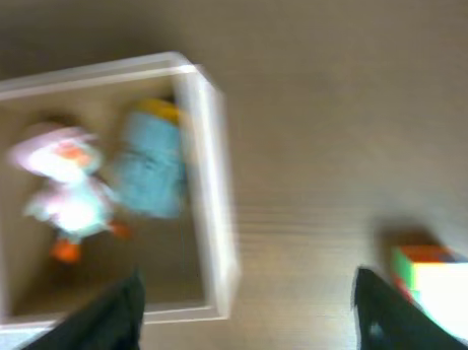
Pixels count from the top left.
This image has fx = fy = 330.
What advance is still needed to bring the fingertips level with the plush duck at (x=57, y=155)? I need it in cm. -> 20.5 cm from the fingertips.
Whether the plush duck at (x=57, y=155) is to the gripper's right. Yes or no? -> no
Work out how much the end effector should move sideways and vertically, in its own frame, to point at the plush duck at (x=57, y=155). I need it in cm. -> It's 17.0 cm to the left and 4.5 cm down.
